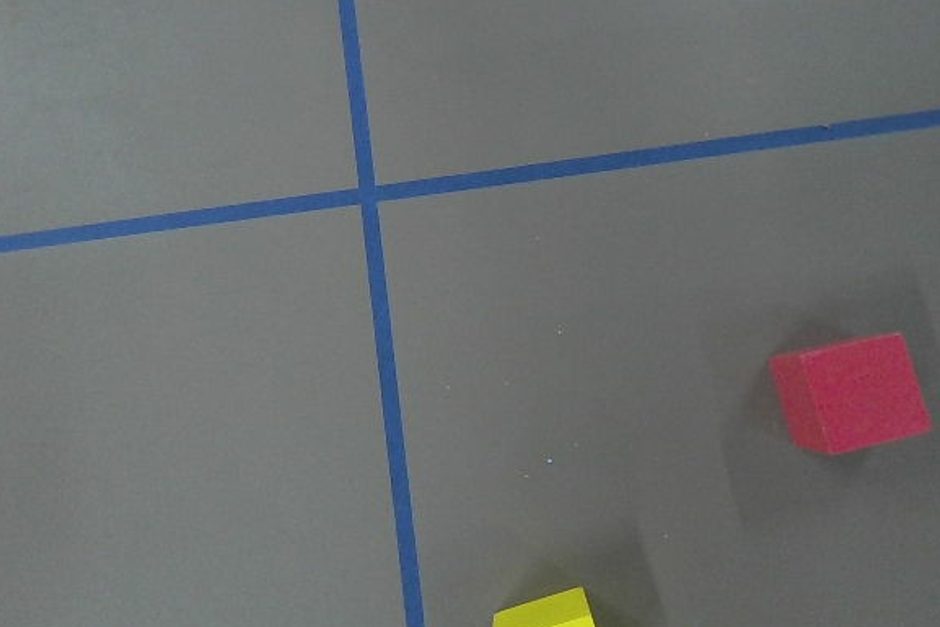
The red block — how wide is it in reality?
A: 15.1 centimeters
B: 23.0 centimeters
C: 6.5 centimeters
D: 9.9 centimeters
C: 6.5 centimeters
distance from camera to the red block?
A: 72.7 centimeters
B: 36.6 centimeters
B: 36.6 centimeters
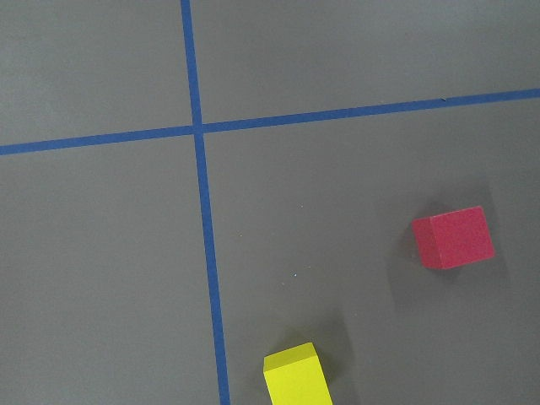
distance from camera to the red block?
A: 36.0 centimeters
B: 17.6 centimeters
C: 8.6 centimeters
A: 36.0 centimeters
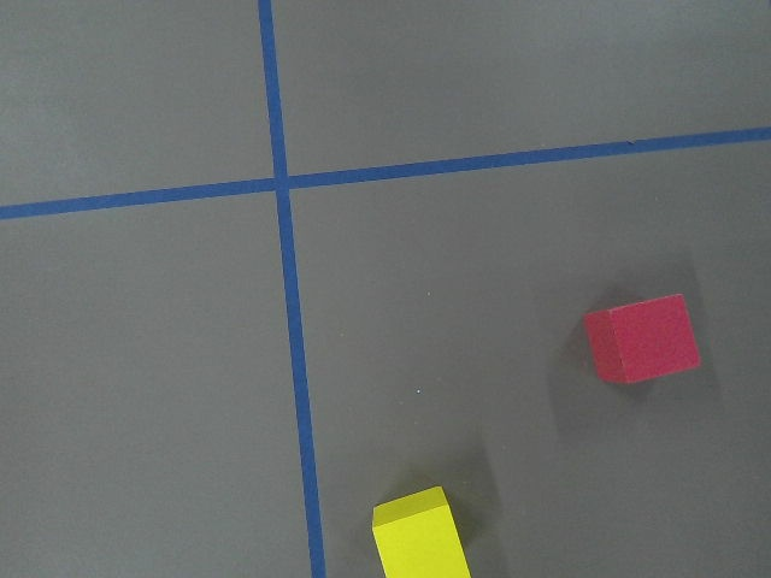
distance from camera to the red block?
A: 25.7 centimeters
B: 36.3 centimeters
B: 36.3 centimeters
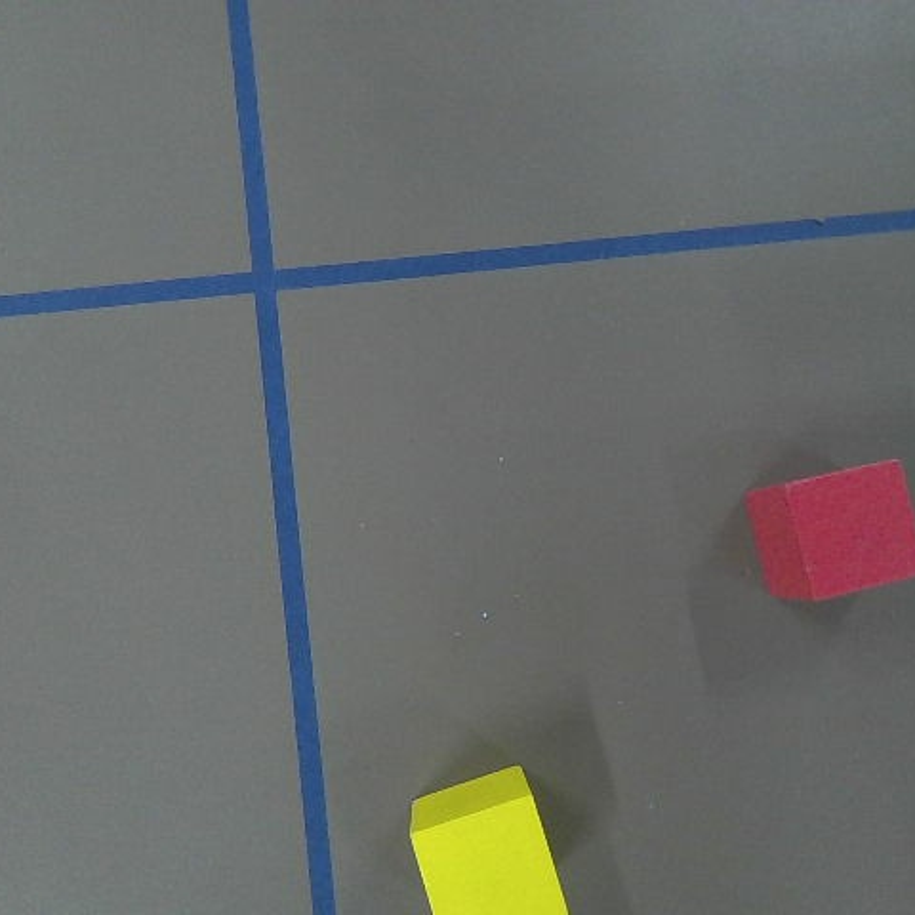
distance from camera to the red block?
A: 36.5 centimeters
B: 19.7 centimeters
A: 36.5 centimeters
